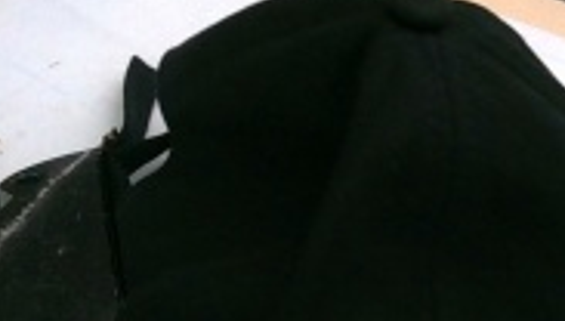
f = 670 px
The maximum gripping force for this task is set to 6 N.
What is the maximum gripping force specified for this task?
The maximum gripping force specified for this task is 6 N.
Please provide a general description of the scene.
A very dark fabric item with a rounded top, stitched seams and a strap at its left side fills most of the view. A dark grey, worn-looking surface with a pale line along it appears at the lower left. The background is mostly white, with a small tan area at the upper right corner.
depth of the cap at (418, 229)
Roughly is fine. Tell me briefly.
Maybe 0.14 m.
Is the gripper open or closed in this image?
It cannot be determined with certainty from this image whether the gripper is open or closed.
